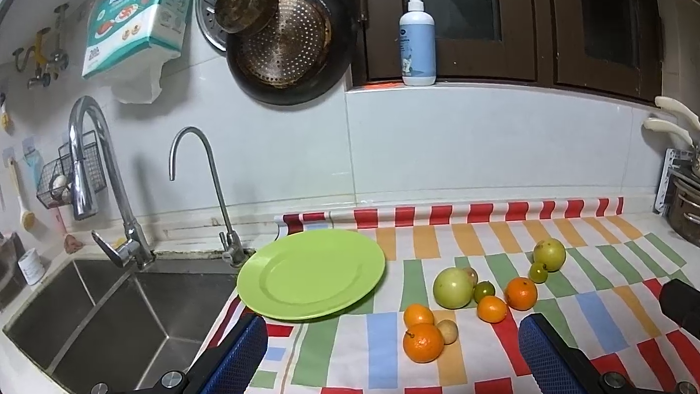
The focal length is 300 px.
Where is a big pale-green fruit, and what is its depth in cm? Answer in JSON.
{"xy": [452, 287], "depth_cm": 34.7}
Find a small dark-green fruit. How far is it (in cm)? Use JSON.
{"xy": [484, 291], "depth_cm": 35.3}
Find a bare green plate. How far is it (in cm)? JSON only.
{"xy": [311, 274], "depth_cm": 43.3}
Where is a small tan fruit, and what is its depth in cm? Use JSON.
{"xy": [447, 331], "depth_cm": 30.6}
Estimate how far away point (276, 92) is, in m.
0.437
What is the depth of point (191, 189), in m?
0.544
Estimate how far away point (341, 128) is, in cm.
49.9
